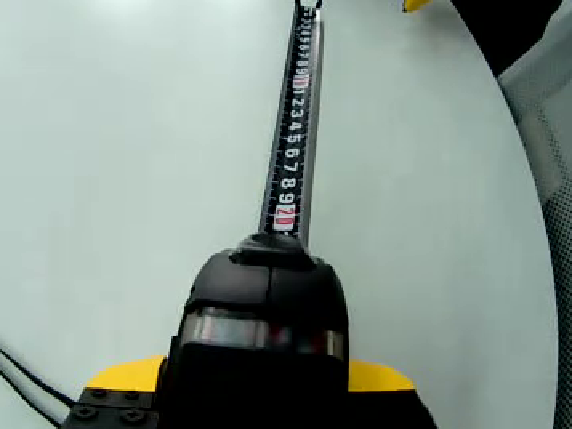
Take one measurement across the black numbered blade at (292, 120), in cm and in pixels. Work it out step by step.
Actual span ≈ 2.3 cm
Opposite edges: (278, 119), (316, 123)
Span in pixels = √((316 − 278)² + (123 − 119)²) = 38 px
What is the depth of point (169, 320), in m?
0.15
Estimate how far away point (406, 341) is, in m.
0.15
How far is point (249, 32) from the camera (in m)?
0.25
